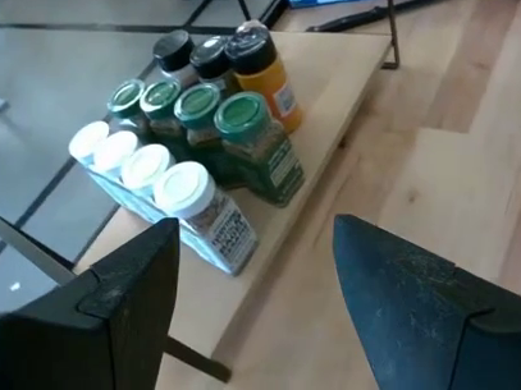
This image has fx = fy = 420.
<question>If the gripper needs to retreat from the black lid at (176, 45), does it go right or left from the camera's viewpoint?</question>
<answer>Right</answer>
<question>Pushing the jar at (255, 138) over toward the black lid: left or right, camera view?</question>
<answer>Left</answer>
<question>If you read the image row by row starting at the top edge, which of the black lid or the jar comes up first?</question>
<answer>The black lid</answer>
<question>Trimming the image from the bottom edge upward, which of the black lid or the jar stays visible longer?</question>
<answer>The black lid</answer>
